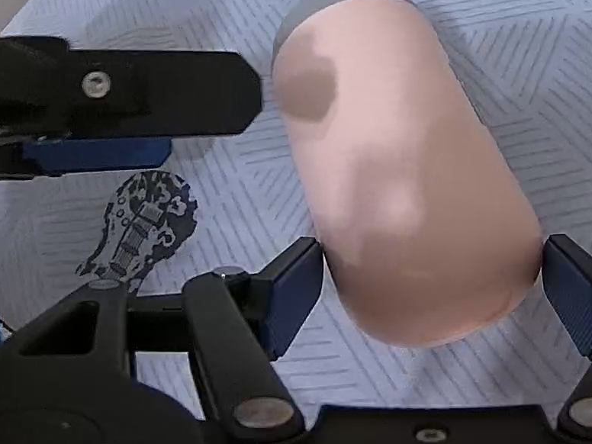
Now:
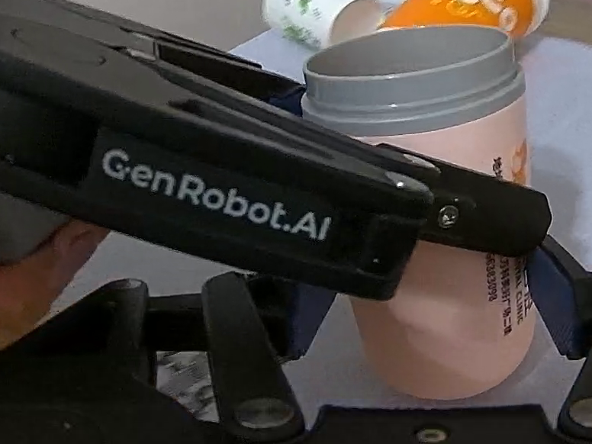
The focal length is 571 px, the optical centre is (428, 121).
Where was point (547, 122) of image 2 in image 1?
out of view
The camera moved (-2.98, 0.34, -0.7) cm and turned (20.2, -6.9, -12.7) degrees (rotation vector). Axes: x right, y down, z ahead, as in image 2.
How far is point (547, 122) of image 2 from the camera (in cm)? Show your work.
Match in image 1: out of view, so can't triangulate
Estimated depth ≈ 33.8 cm
